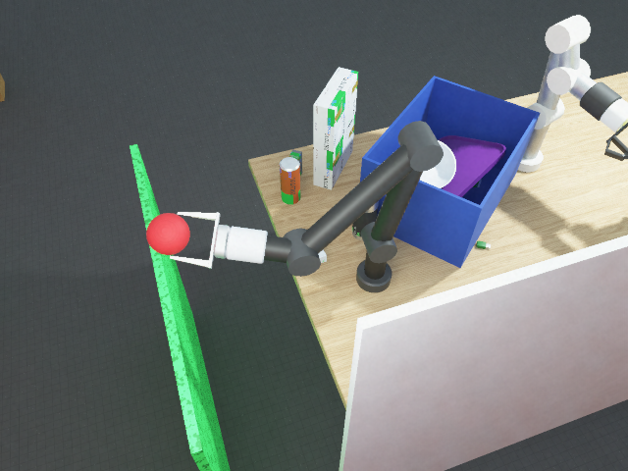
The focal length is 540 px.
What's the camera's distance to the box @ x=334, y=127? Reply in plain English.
From the viewpoint of this photo, the box @ x=334, y=127 is 1.35 m away.
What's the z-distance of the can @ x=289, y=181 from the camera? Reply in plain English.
The can @ x=289, y=181 lies at roughly 1.41 m from the camera.
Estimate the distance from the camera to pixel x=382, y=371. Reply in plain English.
Measured from the camera, pixel x=382, y=371 is 0.94 m away.
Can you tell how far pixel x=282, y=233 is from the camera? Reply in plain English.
Relative to the camera, pixel x=282, y=233 sits at a depth of 1.42 m.
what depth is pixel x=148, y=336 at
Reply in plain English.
From the look of it, pixel x=148, y=336 is 2.05 m from the camera.
